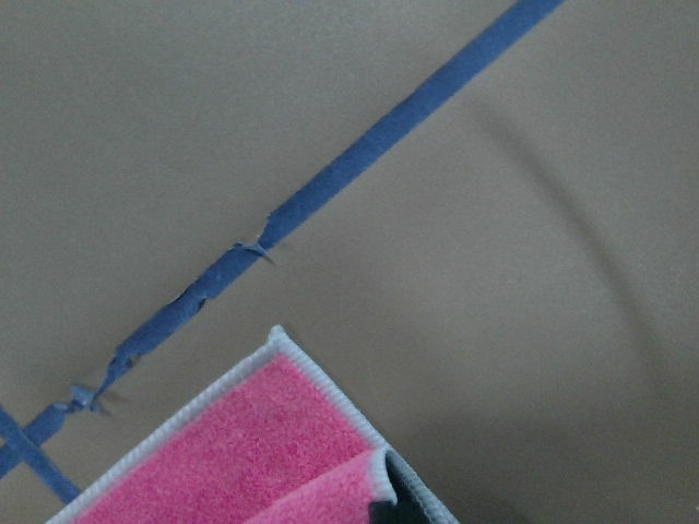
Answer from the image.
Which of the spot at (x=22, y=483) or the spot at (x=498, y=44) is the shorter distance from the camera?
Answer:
The closer one is the spot at (x=498, y=44).
